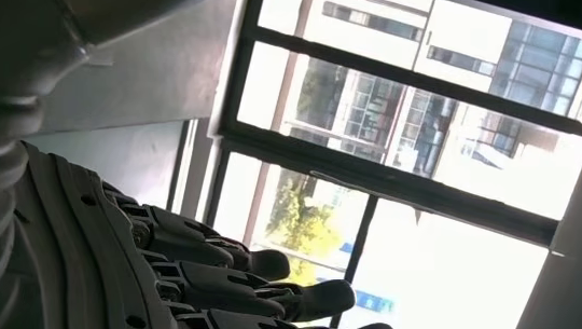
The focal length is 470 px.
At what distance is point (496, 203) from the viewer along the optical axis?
2.754 meters

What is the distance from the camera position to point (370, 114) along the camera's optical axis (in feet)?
9.727

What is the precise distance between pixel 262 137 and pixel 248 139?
93 millimetres

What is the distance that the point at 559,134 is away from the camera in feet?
8.631

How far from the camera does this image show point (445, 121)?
9.307 ft

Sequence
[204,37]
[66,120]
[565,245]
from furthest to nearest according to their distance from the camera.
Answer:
1. [565,245]
2. [204,37]
3. [66,120]

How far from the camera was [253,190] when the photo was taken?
320.4 cm

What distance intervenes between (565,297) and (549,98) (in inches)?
46.07

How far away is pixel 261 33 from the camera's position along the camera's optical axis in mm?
3003

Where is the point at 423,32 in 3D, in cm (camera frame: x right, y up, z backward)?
(82.4, 81.6, -285.3)

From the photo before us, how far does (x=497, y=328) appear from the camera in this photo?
2811 mm

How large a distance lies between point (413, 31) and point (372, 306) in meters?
1.798

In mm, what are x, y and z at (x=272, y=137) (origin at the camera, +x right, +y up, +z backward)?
(-113, 172, -3053)

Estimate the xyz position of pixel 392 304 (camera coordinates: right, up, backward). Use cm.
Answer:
(67.8, -93.0, -298.6)

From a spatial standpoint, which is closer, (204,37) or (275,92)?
(204,37)

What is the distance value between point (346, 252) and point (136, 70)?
8.535ft

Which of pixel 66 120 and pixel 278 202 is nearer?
pixel 66 120

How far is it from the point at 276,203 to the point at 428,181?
3.343 ft

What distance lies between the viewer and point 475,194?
110.12 inches

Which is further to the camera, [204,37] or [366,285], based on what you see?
[366,285]

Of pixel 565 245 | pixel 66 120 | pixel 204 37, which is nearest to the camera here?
pixel 66 120

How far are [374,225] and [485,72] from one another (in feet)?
3.865

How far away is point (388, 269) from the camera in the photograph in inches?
117.13
